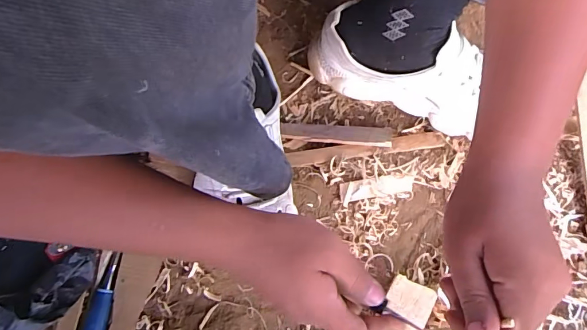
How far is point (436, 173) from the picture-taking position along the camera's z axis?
49.7 cm

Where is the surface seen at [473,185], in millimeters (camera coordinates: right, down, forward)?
(120, 14, 266)

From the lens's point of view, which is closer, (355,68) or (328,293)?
(328,293)

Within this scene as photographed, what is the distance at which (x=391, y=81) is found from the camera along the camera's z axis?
17.99 inches

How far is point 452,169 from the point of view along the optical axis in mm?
497

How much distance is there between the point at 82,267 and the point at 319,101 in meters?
0.344

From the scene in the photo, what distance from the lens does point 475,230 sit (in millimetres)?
250

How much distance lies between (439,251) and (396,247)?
52 millimetres

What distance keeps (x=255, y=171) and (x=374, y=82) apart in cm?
25.5

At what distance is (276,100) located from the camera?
1.504ft

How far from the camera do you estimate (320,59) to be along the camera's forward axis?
49.5 centimetres

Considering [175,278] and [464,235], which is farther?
[175,278]

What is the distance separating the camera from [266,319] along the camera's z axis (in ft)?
1.543

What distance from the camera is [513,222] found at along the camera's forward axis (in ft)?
0.795

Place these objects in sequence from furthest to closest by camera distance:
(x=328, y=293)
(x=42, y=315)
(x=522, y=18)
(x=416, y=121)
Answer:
(x=416, y=121) > (x=42, y=315) > (x=328, y=293) > (x=522, y=18)

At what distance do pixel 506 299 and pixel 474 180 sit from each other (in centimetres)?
7.8

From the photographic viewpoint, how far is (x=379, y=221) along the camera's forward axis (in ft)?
1.615

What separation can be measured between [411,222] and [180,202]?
314 mm

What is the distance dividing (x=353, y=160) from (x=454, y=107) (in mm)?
132

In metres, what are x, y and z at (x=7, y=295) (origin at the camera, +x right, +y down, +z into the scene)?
(-0.307, 0.142, 0.437)

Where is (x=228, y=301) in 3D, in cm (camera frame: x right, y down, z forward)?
(-7.7, 16.3, 47.6)

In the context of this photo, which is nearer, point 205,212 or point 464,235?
point 464,235

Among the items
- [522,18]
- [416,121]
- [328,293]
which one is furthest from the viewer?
[416,121]
